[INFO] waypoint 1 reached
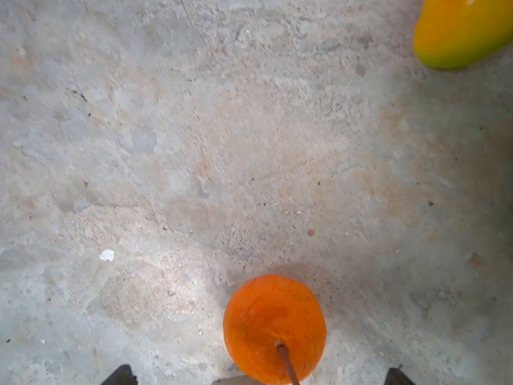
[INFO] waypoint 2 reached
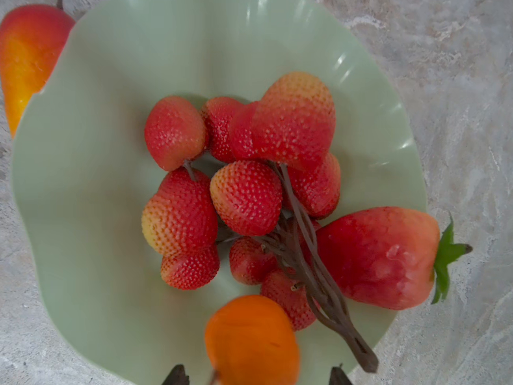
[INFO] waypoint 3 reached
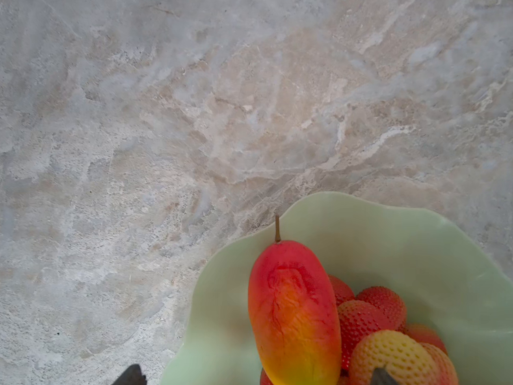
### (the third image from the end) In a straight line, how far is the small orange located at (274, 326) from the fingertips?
2.4 cm

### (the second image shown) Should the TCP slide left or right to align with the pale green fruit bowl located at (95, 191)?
left

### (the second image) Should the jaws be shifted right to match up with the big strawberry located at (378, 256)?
yes

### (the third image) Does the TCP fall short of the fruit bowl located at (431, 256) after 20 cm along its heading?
no

